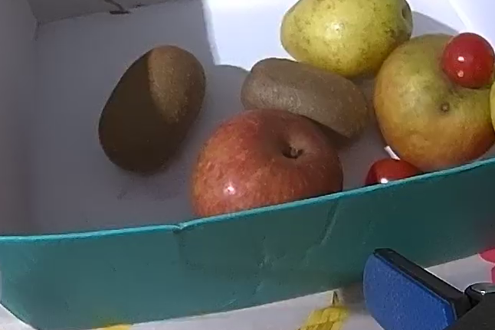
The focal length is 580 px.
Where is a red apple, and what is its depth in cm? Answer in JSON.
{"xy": [267, 161], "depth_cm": 23.3}
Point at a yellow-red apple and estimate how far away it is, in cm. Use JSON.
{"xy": [435, 100], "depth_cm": 24.6}
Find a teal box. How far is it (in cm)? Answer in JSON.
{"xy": [255, 261], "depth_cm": 19.8}
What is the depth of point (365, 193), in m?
0.16
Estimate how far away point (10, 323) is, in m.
0.26
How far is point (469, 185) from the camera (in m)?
0.18
